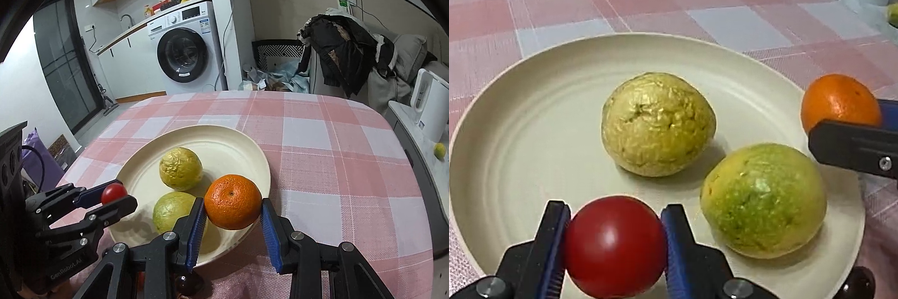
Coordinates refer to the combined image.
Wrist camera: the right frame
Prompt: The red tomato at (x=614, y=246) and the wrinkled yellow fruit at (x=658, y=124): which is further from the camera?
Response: It's the wrinkled yellow fruit.

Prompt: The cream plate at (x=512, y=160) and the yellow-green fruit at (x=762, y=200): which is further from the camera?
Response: It's the cream plate.

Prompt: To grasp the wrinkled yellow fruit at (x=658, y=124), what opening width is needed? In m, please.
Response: My estimate is 0.050 metres.

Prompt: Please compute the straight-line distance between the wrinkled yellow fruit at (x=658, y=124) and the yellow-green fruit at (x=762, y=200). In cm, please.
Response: Just about 5.5 centimetres.

